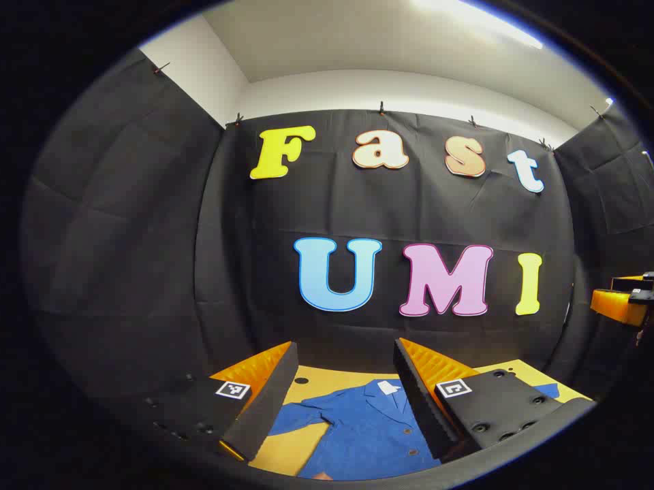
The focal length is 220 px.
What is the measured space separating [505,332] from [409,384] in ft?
2.938

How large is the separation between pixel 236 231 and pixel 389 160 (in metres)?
0.764

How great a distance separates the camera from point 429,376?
8.0cm

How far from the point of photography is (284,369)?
113 mm

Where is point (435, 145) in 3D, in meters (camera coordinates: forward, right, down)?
(0.779, 0.465, -0.501)

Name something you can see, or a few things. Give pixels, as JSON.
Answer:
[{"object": "blue button-front garment", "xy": [365, 428]}, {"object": "yellow bench", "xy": [290, 450]}]

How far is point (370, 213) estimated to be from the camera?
2.704ft

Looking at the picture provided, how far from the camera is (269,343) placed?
887mm

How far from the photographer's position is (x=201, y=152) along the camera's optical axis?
90.5cm

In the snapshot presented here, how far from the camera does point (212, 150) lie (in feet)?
3.216

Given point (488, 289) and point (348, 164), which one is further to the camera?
point (348, 164)

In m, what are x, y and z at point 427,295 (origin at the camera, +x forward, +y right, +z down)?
(0.751, 0.383, 0.221)

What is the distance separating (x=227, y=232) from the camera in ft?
3.123

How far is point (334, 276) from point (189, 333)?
0.709m

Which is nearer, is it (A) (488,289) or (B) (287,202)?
(A) (488,289)

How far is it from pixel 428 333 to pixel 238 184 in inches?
45.05

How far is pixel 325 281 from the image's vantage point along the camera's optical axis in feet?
2.755
